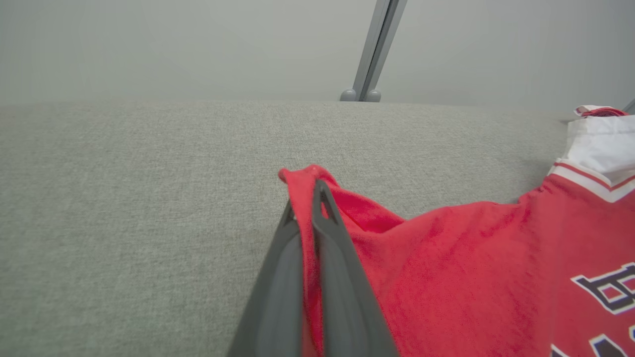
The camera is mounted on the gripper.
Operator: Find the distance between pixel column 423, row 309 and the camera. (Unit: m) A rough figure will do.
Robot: Roughly 0.13 metres
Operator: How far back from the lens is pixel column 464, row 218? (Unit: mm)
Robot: Roughly 174 millimetres
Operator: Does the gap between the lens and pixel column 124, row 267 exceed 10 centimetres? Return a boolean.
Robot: True
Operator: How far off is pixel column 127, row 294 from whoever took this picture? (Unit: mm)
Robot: Roughly 124 millimetres
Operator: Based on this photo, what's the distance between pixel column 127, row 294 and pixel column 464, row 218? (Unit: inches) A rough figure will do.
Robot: Roughly 8 inches
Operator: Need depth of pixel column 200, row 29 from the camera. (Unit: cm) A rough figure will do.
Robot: Roughly 48 centimetres
